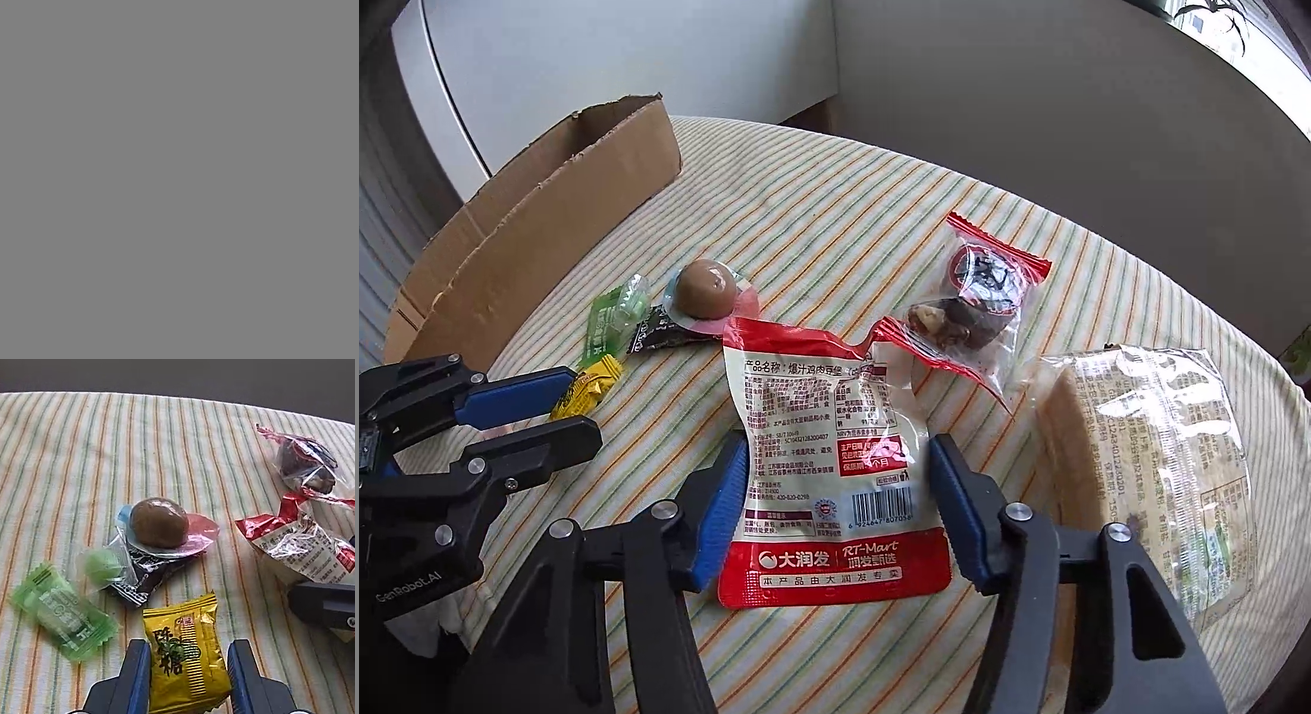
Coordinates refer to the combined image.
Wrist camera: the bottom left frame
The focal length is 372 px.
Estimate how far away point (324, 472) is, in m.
0.206
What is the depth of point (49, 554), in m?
0.164
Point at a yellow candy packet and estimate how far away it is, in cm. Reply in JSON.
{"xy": [188, 673], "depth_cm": 11.2}
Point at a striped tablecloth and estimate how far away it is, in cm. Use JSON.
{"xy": [53, 445], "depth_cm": 21.7}
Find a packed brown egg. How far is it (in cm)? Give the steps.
Position in the image: (160, 523)
Edge pixels: (129, 521), (189, 525)
Span in the image = √((189 − 129)² + (525 − 521)²) = 60 px
Real span ≈ 2.7 cm
Depth = focal length × real span / span in the image = 372 × 2.7 / 60 = 16.7 cm
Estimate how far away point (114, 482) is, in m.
0.204
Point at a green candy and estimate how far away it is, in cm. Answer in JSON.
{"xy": [65, 616], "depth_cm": 14.1}
